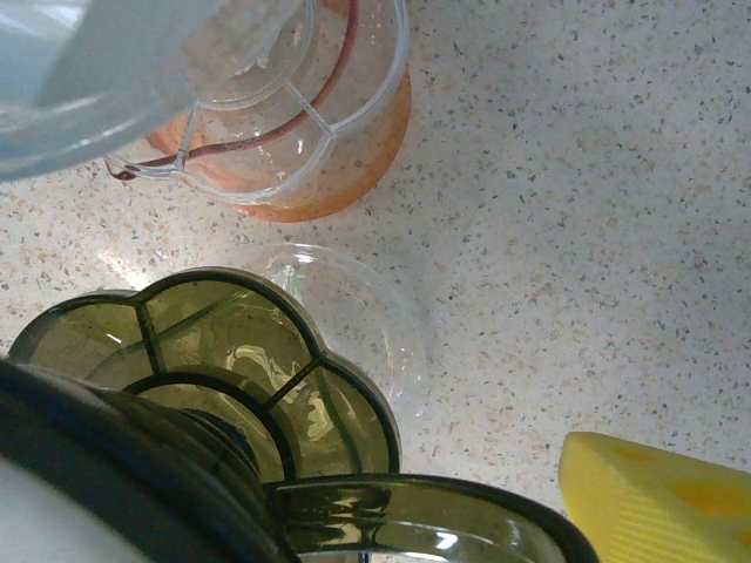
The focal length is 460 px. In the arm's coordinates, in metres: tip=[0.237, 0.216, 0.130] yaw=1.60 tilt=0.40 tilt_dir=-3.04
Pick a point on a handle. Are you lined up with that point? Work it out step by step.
Handle: pixel (437, 519)
Going straight down, the gripper lands at: (384, 456)
Gap right in the picture ~ 0.009 m
Gap up in the picture ~ 0.001 m
Picture right, in the arm's axes = (cos(yaw), sin(yaw)) = (cos(1.60), sin(1.60)) = (-0.029, 1.000)
Picture up, in the arm's axes = (-sin(yaw), cos(yaw)) = (-1.000, -0.029)
Move = gap right * picture right + gap up * picture up = 0.009 * (-0.029, 1.000) + 0.001 * (-1.000, -0.029) = (-0.001, 0.009) m
Goal = tip + move = (0.237, 0.216) + (-0.001, 0.009) = (0.236, 0.225) m
Distance to move = sqrt((-0.001)**2 + 0.009**2) = 0.009 m
Lined up (within 0.02 m)? 0.009 < 0.02, so yes
